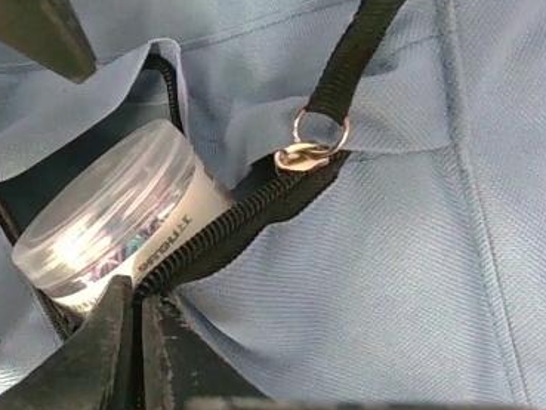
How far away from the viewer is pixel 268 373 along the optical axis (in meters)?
0.195

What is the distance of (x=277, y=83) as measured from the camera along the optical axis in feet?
0.652

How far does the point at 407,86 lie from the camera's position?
17.5 cm

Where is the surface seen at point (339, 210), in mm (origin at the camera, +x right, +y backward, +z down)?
(18, -190, 2)

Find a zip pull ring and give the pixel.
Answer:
(314,151)

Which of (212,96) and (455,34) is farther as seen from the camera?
(212,96)

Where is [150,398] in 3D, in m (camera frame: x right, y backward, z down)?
(-0.015, -0.077, 0.024)

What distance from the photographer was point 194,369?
0.088m

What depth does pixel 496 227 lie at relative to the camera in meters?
0.187

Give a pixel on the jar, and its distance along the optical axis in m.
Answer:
(123, 218), 0.146 m

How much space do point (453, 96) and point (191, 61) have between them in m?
0.089

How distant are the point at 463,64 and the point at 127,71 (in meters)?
0.100

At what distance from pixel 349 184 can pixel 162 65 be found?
0.072 meters

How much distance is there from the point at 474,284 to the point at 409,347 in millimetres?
25

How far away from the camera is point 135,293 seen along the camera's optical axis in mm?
128

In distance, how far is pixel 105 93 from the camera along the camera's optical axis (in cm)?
20.7

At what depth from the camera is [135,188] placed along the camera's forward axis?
147 mm

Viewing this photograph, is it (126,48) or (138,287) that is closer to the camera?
(138,287)

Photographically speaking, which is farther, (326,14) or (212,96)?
(212,96)
